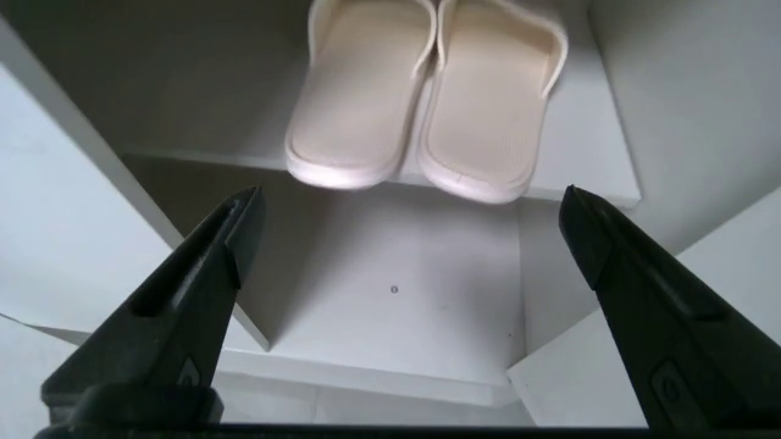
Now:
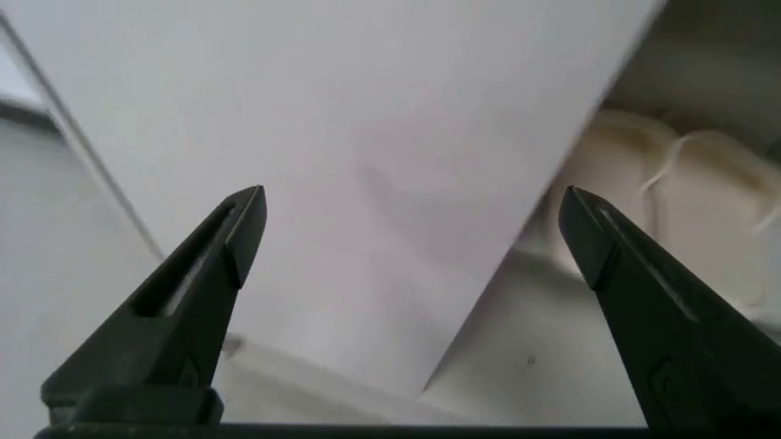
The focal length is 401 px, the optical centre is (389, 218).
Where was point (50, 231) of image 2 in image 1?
out of view
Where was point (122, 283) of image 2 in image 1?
out of view
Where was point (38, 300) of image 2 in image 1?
out of view
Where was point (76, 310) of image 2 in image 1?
out of view
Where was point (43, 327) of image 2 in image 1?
out of view
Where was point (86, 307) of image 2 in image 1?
out of view
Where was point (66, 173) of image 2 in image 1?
out of view
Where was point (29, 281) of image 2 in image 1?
out of view
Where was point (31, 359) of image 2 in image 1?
out of view
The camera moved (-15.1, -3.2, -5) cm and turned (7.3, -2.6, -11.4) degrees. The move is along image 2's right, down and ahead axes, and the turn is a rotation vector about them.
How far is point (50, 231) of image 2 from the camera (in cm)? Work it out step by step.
In image 1: out of view, so can't triangulate
Estimated depth ≈ 67.5 cm
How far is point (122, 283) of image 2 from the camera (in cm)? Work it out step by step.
In image 1: out of view, so can't triangulate
Estimated depth ≈ 61.8 cm
